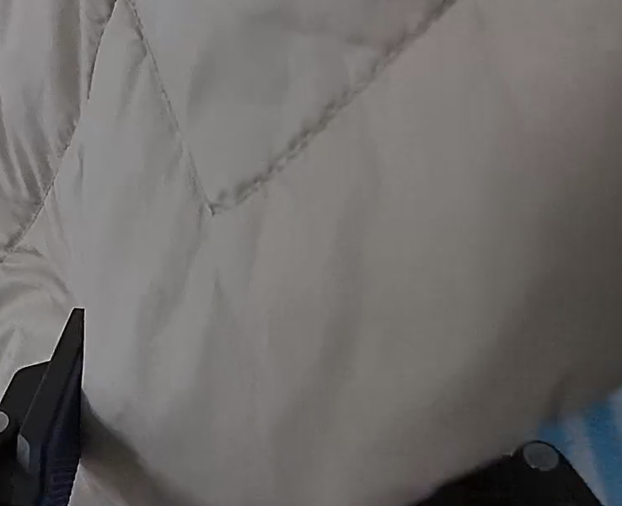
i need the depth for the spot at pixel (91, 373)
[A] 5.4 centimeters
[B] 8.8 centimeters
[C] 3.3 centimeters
[B] 8.8 centimeters
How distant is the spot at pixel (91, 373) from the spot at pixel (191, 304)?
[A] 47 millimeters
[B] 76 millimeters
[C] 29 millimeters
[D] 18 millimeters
[C] 29 millimeters
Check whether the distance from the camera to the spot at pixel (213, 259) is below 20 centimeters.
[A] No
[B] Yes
[B] Yes
